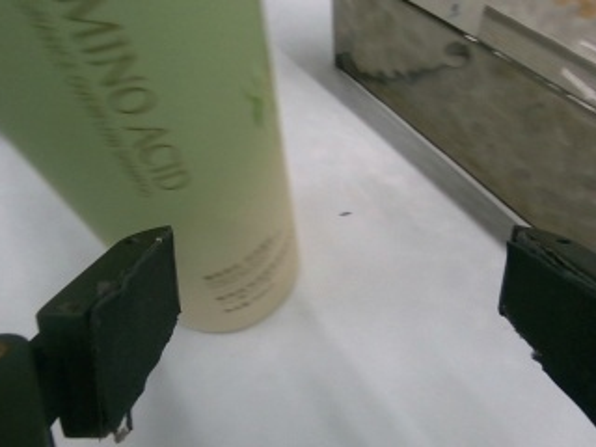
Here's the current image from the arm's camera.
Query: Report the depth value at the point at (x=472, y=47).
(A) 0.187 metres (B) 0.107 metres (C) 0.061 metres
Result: A
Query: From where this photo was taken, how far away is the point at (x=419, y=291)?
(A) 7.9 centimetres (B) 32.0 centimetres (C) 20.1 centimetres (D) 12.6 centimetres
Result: C
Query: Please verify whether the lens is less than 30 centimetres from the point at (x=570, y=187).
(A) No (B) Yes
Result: B
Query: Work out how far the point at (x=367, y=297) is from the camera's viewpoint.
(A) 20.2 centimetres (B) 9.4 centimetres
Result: A
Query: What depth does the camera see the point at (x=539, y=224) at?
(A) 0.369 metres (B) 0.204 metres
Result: B
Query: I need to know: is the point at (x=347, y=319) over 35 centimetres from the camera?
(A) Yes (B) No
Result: B
